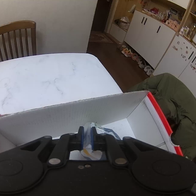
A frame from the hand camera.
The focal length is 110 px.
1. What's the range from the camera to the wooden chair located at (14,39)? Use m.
0.65 metres
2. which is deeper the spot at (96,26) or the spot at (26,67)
the spot at (96,26)
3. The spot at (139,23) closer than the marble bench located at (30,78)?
no
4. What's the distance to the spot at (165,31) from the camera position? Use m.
1.31 metres
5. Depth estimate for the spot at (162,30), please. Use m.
1.35 metres
